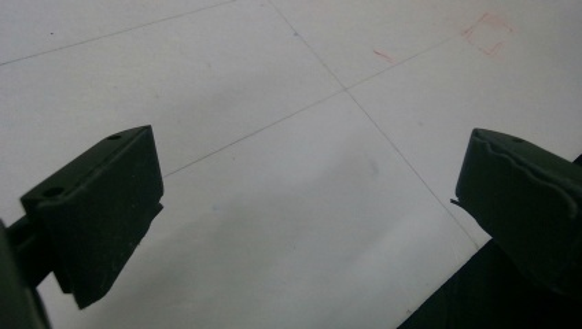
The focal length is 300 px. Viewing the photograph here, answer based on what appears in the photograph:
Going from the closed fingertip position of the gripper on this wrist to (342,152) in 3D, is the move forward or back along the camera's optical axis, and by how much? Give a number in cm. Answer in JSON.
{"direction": "forward", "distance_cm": 4.7}

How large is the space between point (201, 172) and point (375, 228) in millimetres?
85

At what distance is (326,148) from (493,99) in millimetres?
124

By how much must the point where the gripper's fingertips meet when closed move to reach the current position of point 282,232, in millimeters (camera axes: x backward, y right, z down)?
(-24, -9, 34)

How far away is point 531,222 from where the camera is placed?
0.063m

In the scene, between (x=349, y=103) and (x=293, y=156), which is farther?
(x=349, y=103)

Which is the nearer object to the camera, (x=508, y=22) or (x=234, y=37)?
(x=234, y=37)

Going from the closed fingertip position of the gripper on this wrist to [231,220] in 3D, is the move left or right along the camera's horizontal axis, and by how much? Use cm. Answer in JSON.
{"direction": "left", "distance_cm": 3.1}

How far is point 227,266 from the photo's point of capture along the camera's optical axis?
0.121 meters

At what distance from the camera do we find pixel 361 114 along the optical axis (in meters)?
0.168

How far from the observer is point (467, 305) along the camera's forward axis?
129 millimetres

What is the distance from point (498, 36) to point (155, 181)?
25.9 centimetres

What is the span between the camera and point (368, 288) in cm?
12.7

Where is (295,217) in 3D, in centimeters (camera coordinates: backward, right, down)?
(-13.5, 0.2, 2.4)

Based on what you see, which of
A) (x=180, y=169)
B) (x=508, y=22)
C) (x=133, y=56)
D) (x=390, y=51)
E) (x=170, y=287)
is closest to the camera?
(x=170, y=287)

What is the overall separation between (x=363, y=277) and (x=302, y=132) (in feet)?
0.249

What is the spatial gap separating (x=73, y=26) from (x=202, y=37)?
6.8cm

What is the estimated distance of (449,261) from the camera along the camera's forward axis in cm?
13.8

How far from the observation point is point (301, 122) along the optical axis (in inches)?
6.25

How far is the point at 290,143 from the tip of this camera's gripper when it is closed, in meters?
0.045

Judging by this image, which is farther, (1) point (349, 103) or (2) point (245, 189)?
(1) point (349, 103)

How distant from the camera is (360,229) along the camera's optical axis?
138 mm

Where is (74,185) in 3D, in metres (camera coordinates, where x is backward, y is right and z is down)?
(-0.054, -0.040, 0.004)

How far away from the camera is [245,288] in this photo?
11.9 cm

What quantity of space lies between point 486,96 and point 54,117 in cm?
24.3

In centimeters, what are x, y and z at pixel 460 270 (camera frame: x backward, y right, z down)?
(-13.6, 7.8, 4.9)

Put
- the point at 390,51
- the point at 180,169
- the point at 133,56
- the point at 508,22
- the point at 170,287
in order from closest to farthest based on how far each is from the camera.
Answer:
the point at 170,287
the point at 180,169
the point at 133,56
the point at 390,51
the point at 508,22
